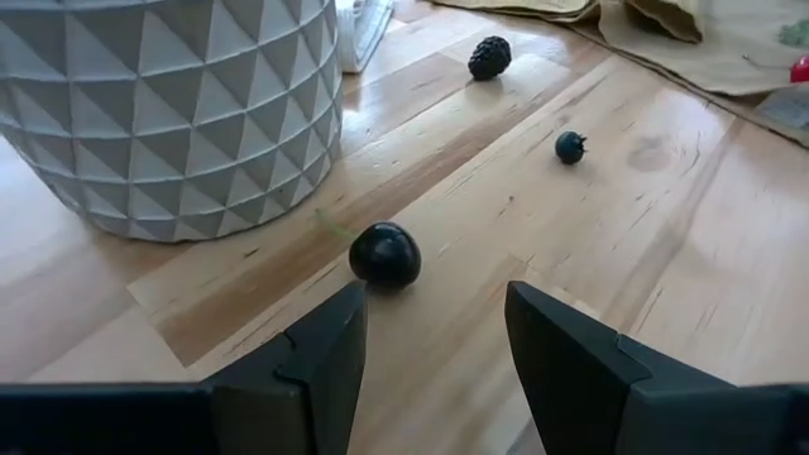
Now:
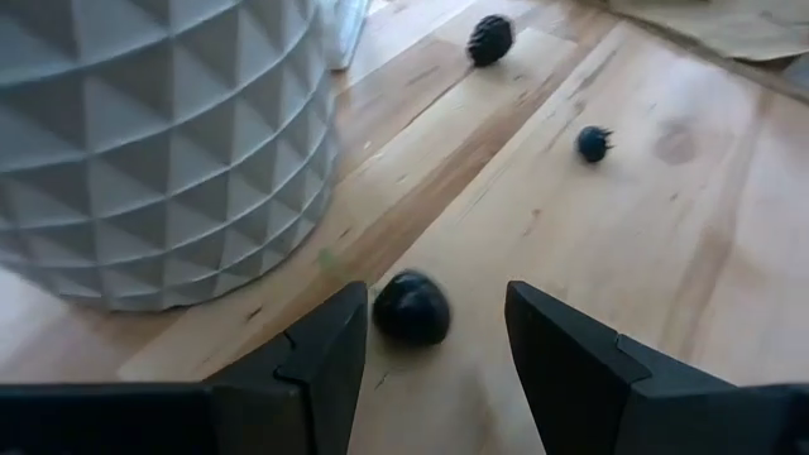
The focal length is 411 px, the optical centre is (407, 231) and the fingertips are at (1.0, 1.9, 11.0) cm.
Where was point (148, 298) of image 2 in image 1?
[162, 226]
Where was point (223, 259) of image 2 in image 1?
[229, 196]
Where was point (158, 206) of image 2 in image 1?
[182, 132]
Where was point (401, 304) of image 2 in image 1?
[376, 247]
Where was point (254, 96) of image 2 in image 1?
[271, 56]
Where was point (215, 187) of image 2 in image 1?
[233, 126]
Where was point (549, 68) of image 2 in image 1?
[541, 87]
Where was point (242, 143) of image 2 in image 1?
[257, 91]
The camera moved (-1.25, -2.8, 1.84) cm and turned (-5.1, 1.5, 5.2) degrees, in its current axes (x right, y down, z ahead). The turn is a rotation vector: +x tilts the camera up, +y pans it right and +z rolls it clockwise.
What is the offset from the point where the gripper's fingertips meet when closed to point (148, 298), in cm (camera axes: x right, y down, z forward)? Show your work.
In image 1: (162, 226)
Lens distortion: small
Corrected for the turn = (162, 226) rotated by (5.1, -1.5, -5.2) degrees = (145, 212)
Parallax in y = 212 - 298 = -86 px
Pixels from centre = 212 - 231 = -19 px
Depth = (focal length · move down - pixels from centre · move ahead) / parallax = (411 · (-2.8) - (-19) · 1.84) / (-86) = (-1150.8 - (-34.96)) / (-86) = -1115.84 / (-86) = 13.0 cm
Right of the camera = (x - centre x) · depth / focal length = (148 - 407) · 13.0 / 411 = -8.2 cm
Down from the camera = (y - centre y) · depth / focal length = (298 - 231) · 13.0 / 411 = 2.1 cm
Offset = (right, down, depth) - fingertips = (-8.2, 2.1, 13.0) - (1.0, 1.9, 11.0) = (-9.2, 0.2, 2.0) cm
Would closing now pinch that exact spot? no
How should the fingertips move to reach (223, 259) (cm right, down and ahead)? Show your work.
In image 1: (229, 196)
Lens distortion: small
Corrected for the turn = (229, 196) rotated by (5.1, -1.5, -5.2) degrees = (210, 175)
Parallax in y = 175 - 259 = -84 px
Pixels from centre = 175 - 231 = -56 px
Depth = (focal length · move down - pixels from centre · move ahead) / parallax = (411 · (-2.8) - (-56) · 1.84) / (-84) = (-1150.8 - (-103.04)) / (-84) = -1047.76 / (-84) = 12.5 cm
Right of the camera = (x - centre x) · depth / focal length = (223 - 407) · 12.5 / 411 = -5.6 cm
Down from the camera = (y - centre y) · depth / focal length = (259 - 231) · 12.5 / 411 = 0.9 cm
Offset = (right, down, depth) - fingertips = (-5.6, 0.9, 12.5) - (1.0, 1.9, 11.0) = (-6.6, -1.0, 1.5) cm
Would closing now pinch that exact spot? no
